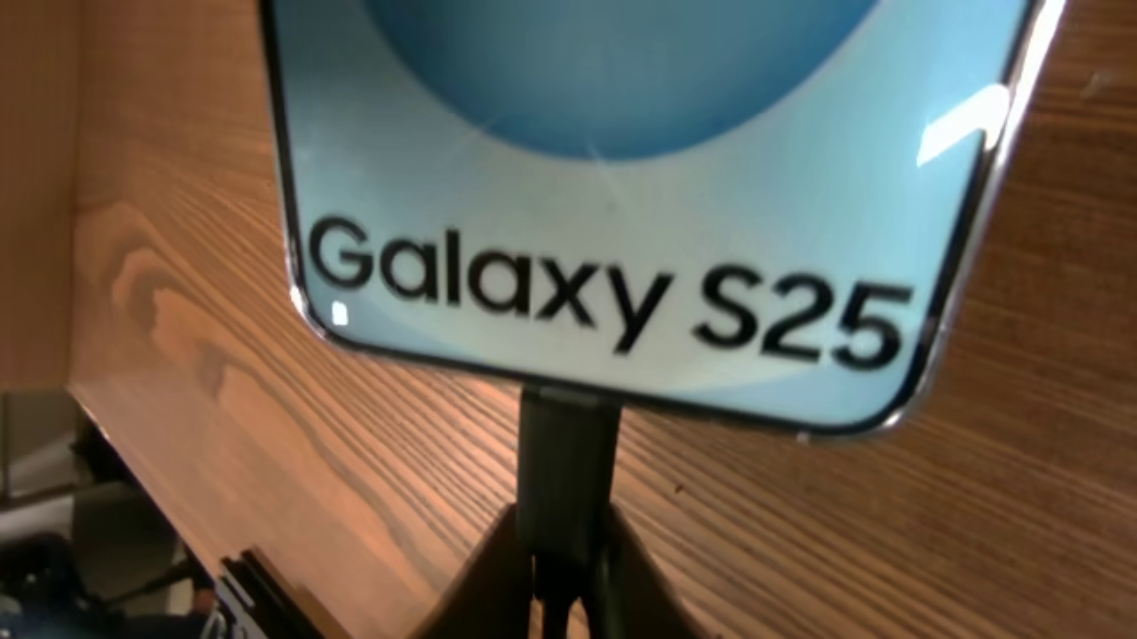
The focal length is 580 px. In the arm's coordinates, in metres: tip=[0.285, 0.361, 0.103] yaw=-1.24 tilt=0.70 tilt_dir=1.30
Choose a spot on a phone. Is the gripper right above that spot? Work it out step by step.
Phone: at (636, 197)
Where the gripper would land: (759, 411)
Offset right in the image ≈ 0.025 m, after correcting for the viewing angle (in raw pixels, the point is left of the landing spot)
Offset up in the image ≈ 0.048 m
Image right, in the arm's axes = (cos(yaw), sin(yaw)) = (cos(-1.24), sin(-1.24)) = (0.325, -0.946)
Image up, in the arm's axes = (-sin(yaw), cos(yaw)) = (0.946, 0.325)
Move = offset right × image right + offset up × image up = 0.025 × (0.325, -0.946) + 0.048 × (0.946, 0.325) = (0.054, -0.008) m
Target = tip + move = (0.285, 0.361) + (0.054, -0.008) = (0.339, 0.353) m
Length of the move = √(0.054² + (-0.008)²) = 0.055 m
Lined up (within 0.02 m)? 0.055 ≥ 0.02, so no
